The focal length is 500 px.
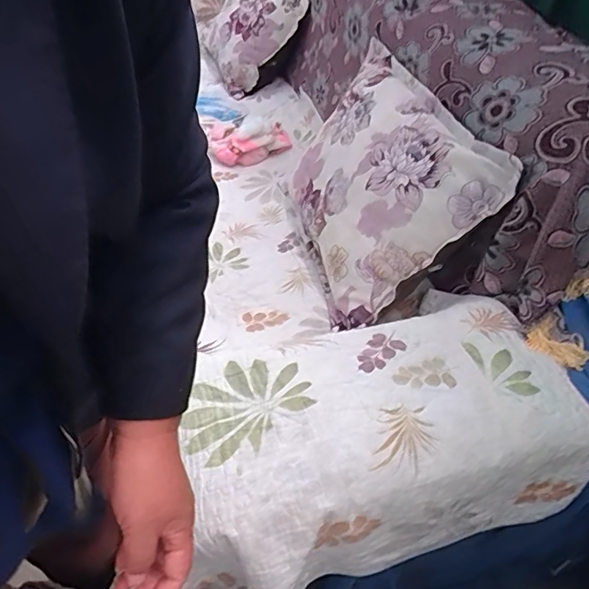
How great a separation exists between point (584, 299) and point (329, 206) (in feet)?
1.75

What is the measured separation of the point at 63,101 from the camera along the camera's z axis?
0.19 m

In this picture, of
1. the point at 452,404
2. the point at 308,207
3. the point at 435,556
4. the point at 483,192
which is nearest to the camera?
the point at 452,404

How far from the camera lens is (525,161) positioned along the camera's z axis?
834 millimetres

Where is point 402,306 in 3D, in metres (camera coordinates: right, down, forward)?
(0.234, 0.026, 1.087)

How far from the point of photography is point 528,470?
2.295ft

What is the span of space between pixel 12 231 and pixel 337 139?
3.457 feet

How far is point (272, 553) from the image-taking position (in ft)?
1.95

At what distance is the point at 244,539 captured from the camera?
0.59 meters

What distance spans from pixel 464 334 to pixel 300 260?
0.51m

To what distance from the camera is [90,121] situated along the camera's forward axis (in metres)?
0.20

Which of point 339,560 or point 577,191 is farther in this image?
point 577,191

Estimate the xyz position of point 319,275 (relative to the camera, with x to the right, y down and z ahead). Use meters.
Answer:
(0.059, -0.043, 1.166)

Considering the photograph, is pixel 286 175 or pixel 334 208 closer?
pixel 334 208

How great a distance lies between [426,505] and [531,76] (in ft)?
2.40

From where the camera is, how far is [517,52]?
902 millimetres

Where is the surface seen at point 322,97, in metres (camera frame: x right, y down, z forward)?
(0.091, -0.638, 1.620)

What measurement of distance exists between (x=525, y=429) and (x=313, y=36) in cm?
147.8

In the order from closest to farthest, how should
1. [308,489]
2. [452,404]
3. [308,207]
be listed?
1. [308,489]
2. [452,404]
3. [308,207]

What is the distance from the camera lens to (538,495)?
747mm

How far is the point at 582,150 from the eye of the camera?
75.0 cm

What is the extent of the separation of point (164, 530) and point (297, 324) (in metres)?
0.68

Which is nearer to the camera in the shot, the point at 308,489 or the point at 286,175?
the point at 308,489
